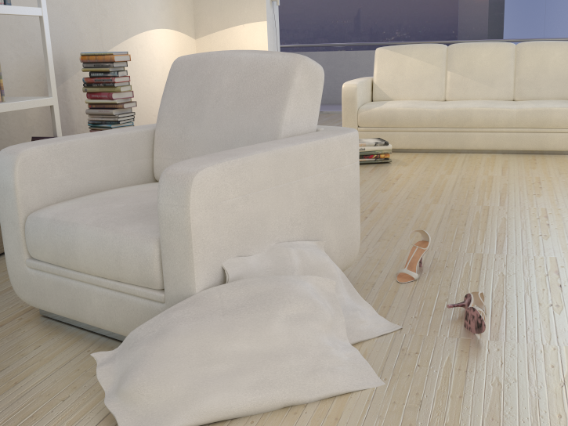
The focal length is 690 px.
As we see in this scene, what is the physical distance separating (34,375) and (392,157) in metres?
3.86

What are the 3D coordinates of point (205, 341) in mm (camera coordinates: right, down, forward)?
(-193, 317, 1731)

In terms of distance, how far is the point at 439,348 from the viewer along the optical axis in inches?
79.2

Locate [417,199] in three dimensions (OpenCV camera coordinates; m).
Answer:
(0.76, -0.08, 3.95)

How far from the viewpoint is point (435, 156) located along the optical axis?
541 centimetres

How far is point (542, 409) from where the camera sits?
1644 millimetres

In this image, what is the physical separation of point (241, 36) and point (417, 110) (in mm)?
1878

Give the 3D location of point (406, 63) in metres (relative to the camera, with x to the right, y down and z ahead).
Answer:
(1.07, -1.32, 6.06)

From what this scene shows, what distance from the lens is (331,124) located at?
7.83 metres

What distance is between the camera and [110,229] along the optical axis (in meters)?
2.05

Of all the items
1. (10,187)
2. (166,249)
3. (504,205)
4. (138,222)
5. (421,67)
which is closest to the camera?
(166,249)

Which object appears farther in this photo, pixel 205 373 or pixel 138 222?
pixel 138 222

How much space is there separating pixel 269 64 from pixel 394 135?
3.35m

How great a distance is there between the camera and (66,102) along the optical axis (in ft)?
15.5

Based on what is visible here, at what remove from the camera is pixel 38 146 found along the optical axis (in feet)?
7.72

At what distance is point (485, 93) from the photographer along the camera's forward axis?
584 centimetres

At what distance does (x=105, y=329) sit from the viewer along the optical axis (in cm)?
216

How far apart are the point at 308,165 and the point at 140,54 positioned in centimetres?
380

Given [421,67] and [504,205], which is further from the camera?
[421,67]

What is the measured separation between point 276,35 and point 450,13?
29.1 ft

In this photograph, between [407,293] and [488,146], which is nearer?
[407,293]

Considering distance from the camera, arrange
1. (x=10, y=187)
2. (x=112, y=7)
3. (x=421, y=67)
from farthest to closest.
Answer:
(x=421, y=67)
(x=112, y=7)
(x=10, y=187)

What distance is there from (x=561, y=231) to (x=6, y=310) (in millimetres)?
2375
